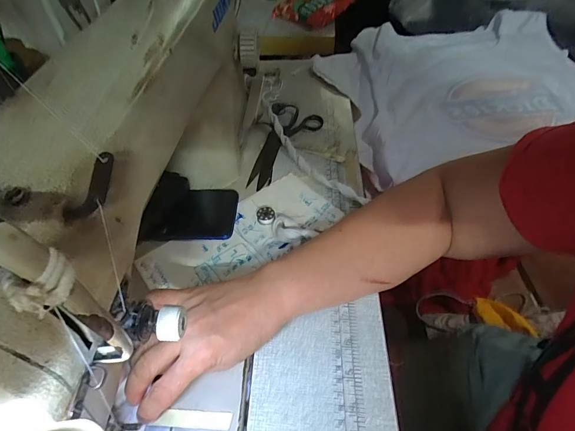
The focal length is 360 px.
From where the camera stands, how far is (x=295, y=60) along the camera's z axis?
2.321 ft

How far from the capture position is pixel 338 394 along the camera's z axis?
11.38 inches

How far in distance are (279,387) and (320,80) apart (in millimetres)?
517

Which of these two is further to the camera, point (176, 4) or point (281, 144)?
point (281, 144)

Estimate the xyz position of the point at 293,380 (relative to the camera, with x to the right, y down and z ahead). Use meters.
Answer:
(0.004, 0.134, 0.295)

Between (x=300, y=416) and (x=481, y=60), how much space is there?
0.71 m

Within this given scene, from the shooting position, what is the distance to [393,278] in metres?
0.33

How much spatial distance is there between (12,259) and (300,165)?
394mm

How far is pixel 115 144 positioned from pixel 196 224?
291 millimetres

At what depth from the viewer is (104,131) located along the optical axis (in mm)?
174

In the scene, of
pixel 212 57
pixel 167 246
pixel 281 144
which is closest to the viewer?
pixel 212 57

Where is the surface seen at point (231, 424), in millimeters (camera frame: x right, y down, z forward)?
(-44, 160, 274)

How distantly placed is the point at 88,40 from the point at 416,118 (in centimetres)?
51.1

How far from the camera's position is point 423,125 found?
23.53 inches

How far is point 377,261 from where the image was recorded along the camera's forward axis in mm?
325

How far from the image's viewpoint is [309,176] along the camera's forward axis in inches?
17.91

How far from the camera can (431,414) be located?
425mm

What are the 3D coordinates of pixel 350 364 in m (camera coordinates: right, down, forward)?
(0.052, 0.125, 0.304)

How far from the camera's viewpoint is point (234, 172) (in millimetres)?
450

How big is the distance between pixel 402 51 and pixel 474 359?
56.3 centimetres

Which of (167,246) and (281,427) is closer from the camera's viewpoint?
(281,427)

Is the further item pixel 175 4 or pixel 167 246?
pixel 167 246

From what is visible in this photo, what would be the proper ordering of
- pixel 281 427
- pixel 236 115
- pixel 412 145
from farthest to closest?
1. pixel 412 145
2. pixel 236 115
3. pixel 281 427
